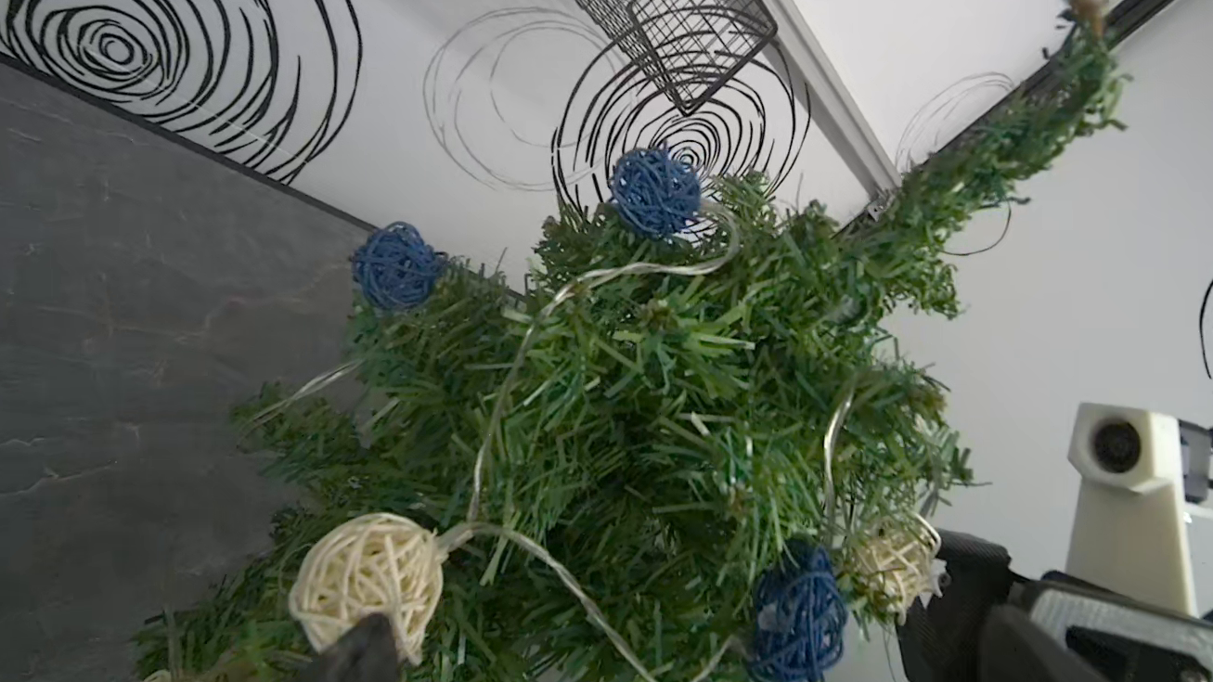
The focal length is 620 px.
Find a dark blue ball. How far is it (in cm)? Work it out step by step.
Pixel: (399, 267)
Endpoints: (366, 242), (427, 297)
Size in the image = √((427 - 366)² + (297 - 242)²) = 82 px
True size ≈ 2.8 cm
Depth = focal length × true size / size in the image = 620 × 2.8 / 82 = 21.2 cm
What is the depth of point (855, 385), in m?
0.187
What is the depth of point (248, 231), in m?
0.474
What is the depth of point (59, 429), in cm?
30.9
